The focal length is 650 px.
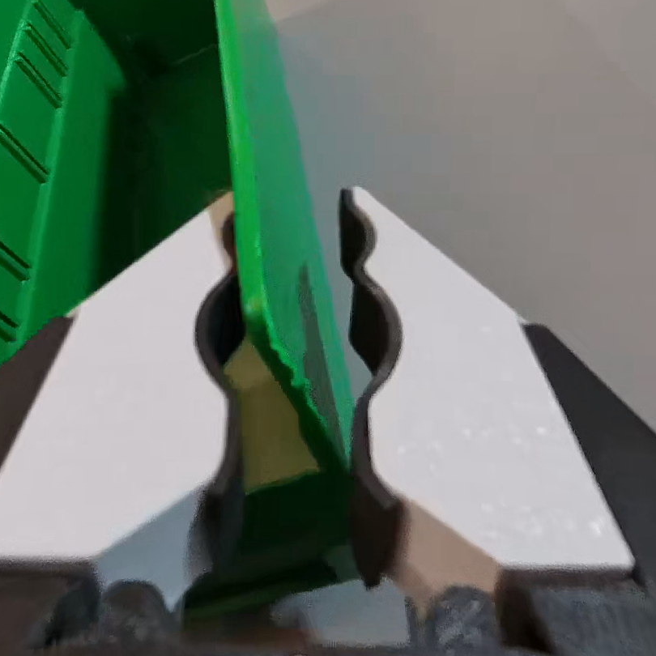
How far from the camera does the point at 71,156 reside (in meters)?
0.243

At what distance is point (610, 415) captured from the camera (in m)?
0.083

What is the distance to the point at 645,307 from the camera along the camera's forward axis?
0.184m

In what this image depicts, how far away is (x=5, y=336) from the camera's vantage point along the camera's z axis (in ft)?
0.591

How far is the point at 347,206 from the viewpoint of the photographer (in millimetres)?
125
